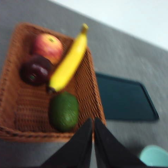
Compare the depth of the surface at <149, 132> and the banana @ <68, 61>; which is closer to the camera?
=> The banana @ <68, 61> is closest.
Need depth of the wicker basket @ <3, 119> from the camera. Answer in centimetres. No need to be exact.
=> Roughly 25 cm from the viewpoint.
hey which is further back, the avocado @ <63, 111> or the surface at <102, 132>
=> It's the avocado @ <63, 111>.
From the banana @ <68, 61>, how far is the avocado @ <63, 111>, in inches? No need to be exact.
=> It's about 6 in.
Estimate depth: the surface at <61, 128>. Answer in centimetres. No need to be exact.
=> The camera is 30 cm from the surface at <61, 128>.
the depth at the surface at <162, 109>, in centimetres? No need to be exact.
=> Around 55 cm.
